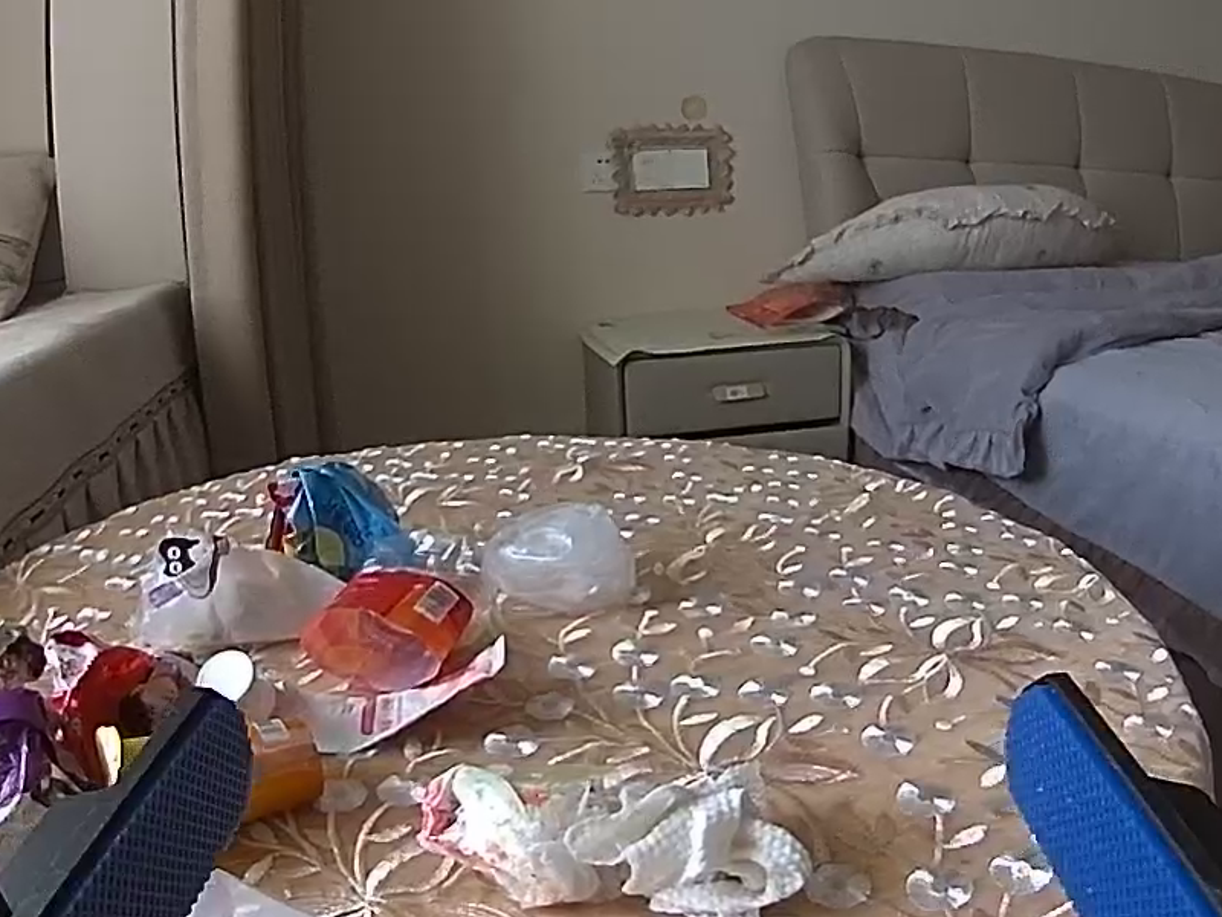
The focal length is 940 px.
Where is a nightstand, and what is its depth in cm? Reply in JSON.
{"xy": [694, 376], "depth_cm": 177.0}
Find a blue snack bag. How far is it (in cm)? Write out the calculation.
Position in the image: (338, 520)
Edge pixels: (274, 517), (400, 521)
Span in pixels = √((400 - 274)² + (521 - 517)²) = 126 px
Real span ≈ 7.4 cm
Depth = focal length · real span / span in pixels = 940 · 7.4 / 126 = 55.2 cm
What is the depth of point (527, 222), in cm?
196.5
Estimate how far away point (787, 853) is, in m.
0.29
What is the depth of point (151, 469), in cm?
111.3
